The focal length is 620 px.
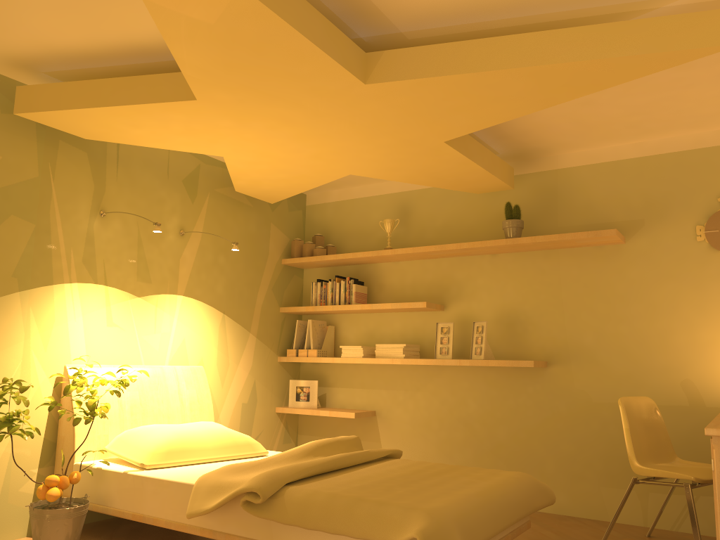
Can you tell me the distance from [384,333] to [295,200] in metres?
1.41

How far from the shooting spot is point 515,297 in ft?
14.3

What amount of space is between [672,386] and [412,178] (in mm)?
2055

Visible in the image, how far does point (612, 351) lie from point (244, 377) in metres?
2.60

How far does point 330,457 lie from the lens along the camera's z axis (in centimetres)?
294

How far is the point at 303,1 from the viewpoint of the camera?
2.37 meters

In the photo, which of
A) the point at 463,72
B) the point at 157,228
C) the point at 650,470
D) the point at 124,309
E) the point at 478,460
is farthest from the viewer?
the point at 478,460

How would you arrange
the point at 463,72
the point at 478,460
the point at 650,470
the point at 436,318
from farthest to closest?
the point at 436,318, the point at 478,460, the point at 650,470, the point at 463,72

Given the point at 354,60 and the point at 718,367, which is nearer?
the point at 354,60

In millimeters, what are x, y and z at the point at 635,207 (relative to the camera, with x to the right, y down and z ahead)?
(1777, -406, 4025)

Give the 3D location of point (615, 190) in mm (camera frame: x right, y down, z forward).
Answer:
(1682, -521, 4103)

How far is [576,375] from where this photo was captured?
407 cm

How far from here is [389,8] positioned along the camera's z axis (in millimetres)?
2606

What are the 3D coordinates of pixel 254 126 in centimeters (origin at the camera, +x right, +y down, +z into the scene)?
(-55, -75, 328)

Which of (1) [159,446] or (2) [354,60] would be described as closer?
(2) [354,60]

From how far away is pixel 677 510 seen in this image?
367cm

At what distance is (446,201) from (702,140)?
174 cm

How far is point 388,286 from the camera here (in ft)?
16.2

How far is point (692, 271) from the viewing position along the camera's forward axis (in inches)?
150

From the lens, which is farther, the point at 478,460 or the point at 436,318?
the point at 436,318

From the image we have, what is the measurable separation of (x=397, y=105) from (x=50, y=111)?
1.75 meters

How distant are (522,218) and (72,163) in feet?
9.65

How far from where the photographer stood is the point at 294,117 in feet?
10.3
